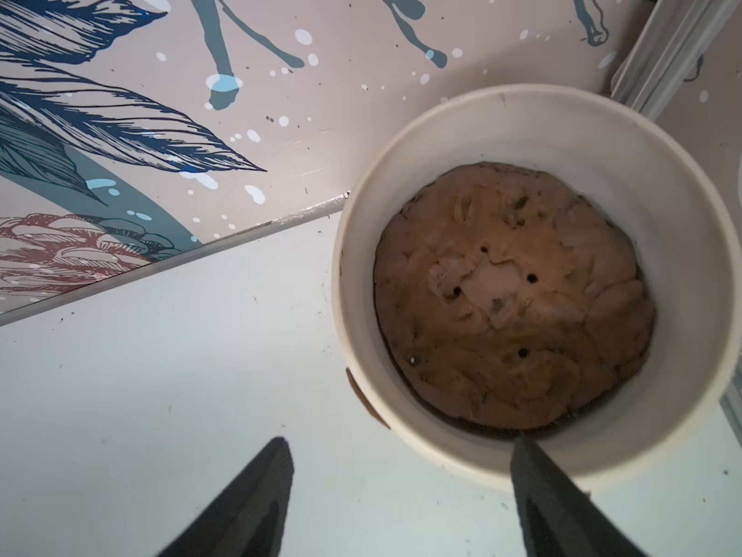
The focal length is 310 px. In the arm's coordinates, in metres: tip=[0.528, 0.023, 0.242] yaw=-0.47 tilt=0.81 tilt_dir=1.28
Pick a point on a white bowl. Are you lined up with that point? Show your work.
White bowl: pixel (560, 130)
Where the gripper would land if it went straight down: (424, 431)
Gap right in the picture ≈ 0.090 m
Gap up in the picture ≈ 0.166 m
Picture right, in the arm's axes = (cos(yaw), sin(yaw)) = (cos(-0.47), sin(-0.47)) = (0.892, -0.453)
Picture up, in the arm's axes = (-sin(yaw), cos(yaw)) = (0.453, 0.892)
Move = gap right * picture right + gap up * picture up = 0.090 * (0.892, -0.453) + 0.166 * (0.453, 0.892) = (0.155, 0.107) m
Goal = tip + move = (0.528, 0.023) + (0.155, 0.107) = (0.683, 0.130) m
Length of the move = sqrt(0.155^2 + 0.107^2) = 0.188 m
Lined up (within 0.02 m)? 0.188 >= 0.02, so no
